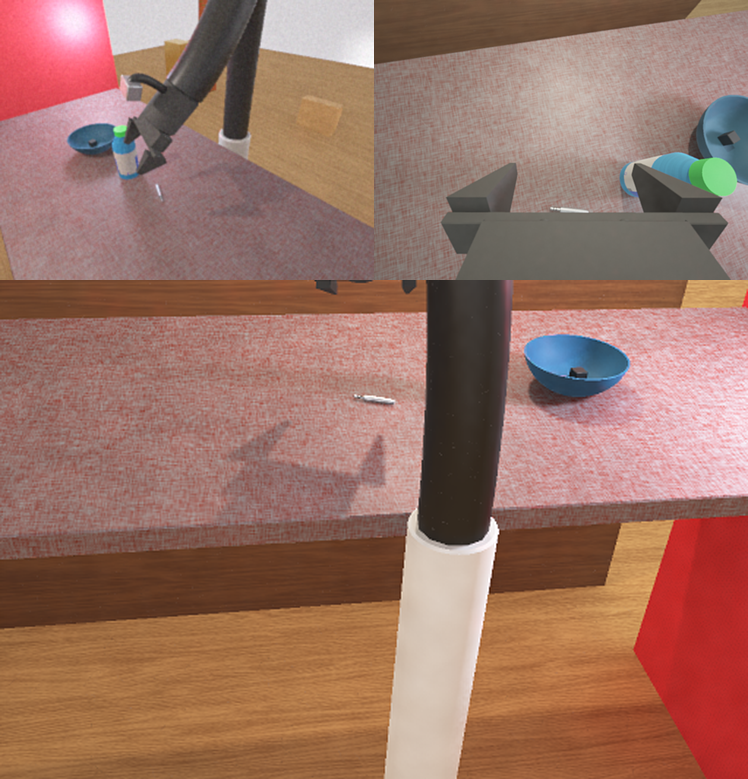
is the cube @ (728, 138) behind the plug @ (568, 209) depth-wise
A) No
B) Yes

B

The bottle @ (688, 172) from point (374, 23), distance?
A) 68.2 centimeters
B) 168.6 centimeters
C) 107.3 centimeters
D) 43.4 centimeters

A

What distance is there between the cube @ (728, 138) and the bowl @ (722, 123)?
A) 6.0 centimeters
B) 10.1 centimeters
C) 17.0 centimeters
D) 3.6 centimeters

D

